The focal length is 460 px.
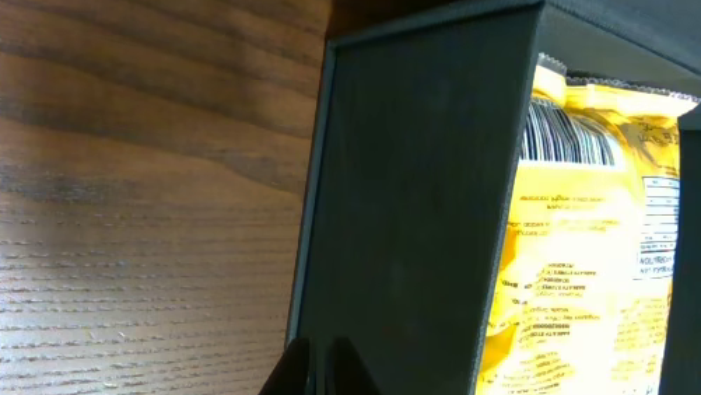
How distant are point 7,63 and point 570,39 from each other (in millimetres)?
140

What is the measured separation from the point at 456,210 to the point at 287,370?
2.10 inches

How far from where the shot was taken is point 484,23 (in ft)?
0.335

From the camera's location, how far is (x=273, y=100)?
150mm

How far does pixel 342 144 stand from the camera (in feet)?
0.491

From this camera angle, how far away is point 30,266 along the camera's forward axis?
119 mm

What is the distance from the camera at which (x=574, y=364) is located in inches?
5.19

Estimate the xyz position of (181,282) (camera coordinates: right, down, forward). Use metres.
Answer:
(-0.055, 0.027, 0.143)

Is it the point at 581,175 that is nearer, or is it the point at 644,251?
the point at 581,175

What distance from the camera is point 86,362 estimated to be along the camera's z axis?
0.430 feet

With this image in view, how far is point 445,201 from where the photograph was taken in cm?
10.9

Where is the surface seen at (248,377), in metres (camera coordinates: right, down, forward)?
(-0.037, 0.066, 0.163)

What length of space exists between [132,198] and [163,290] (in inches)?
1.24

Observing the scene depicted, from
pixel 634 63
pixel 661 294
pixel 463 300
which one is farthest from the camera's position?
pixel 661 294

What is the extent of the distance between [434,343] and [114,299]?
95mm

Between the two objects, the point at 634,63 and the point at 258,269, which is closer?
the point at 634,63

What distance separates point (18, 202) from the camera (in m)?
0.115

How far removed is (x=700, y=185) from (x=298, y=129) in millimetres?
202

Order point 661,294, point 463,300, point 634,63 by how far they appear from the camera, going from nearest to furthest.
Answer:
1. point 463,300
2. point 634,63
3. point 661,294

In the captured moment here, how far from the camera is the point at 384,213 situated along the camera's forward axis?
0.423 ft

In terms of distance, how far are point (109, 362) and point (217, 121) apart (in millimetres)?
82

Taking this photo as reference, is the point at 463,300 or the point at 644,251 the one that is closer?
the point at 463,300

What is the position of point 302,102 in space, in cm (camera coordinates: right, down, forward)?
(-1.7, -3.3, 15.6)
